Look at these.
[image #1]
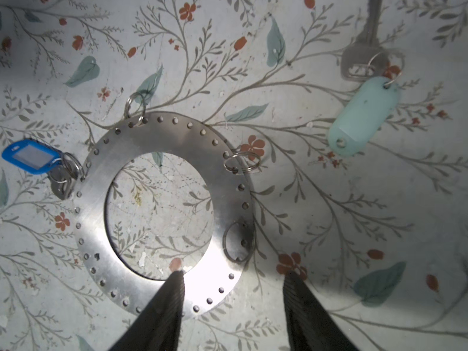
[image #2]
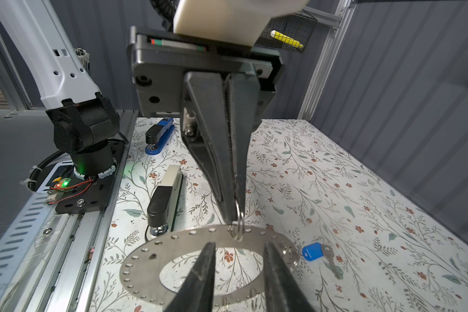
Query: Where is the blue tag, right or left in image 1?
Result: left
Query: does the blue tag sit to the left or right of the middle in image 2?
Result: right
